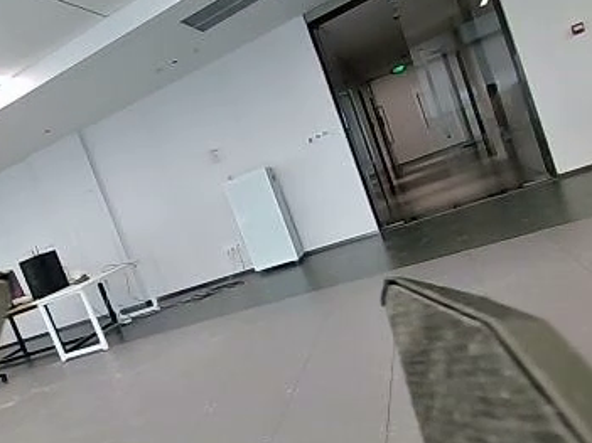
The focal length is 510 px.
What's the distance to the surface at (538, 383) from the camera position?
66 mm
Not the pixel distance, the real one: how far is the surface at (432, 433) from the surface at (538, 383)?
28 mm
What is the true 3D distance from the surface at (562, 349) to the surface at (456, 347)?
14 mm
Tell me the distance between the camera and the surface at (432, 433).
88 mm
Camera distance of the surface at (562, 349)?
71 mm
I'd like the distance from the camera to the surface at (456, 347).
81 mm
